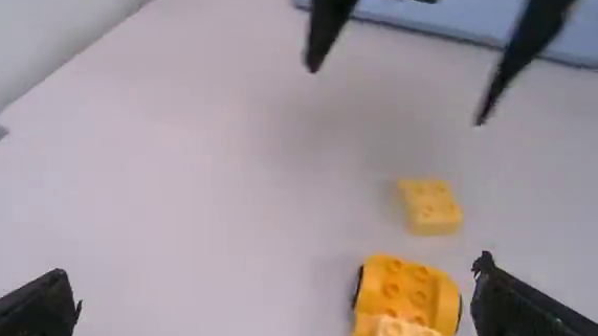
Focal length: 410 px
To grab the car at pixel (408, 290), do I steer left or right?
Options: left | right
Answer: right
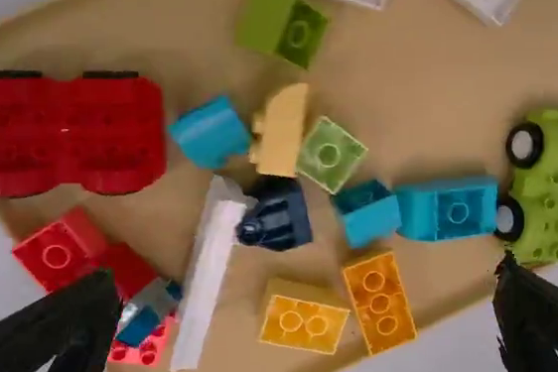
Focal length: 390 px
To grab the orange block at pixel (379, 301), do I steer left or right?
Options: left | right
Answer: right
